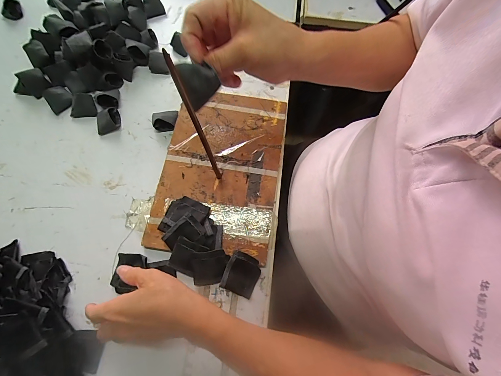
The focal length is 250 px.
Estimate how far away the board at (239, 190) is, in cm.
39.2
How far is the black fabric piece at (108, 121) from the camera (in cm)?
41.0
